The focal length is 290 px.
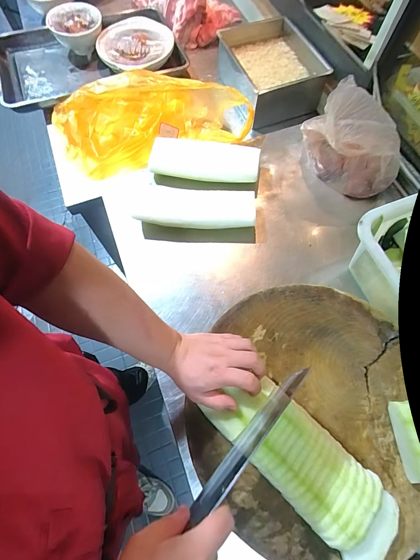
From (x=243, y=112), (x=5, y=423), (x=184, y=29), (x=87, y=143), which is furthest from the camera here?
(x=184, y=29)

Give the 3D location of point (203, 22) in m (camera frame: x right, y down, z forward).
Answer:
(-0.024, -0.940, 1.047)

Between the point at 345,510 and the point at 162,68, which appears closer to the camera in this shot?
the point at 345,510

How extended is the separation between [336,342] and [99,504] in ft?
1.363

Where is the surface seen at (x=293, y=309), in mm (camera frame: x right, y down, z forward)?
(151, 53, 518)

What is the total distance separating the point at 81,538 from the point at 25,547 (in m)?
0.046

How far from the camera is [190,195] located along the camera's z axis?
0.701m

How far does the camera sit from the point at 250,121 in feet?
2.560

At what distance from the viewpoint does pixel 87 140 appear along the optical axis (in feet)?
2.502

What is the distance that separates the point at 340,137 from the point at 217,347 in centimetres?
53.8

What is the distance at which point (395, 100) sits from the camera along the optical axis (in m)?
0.755

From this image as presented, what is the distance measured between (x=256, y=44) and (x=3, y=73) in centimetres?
86.6

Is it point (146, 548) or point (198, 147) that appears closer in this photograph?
point (146, 548)

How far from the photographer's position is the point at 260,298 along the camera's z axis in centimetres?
52.1

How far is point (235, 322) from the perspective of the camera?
0.501 meters

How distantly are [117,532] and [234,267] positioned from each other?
1.598 ft

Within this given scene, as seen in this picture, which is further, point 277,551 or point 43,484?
point 277,551

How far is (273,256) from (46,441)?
55.0cm

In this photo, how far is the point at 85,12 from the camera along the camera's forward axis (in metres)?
0.928

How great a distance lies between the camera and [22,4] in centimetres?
107.7

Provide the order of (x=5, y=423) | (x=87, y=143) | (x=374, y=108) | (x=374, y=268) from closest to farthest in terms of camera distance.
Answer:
(x=5, y=423) < (x=374, y=268) < (x=374, y=108) < (x=87, y=143)

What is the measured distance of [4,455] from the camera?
18.9 centimetres

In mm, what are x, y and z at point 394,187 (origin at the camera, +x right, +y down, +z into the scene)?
(489, -244, 759)
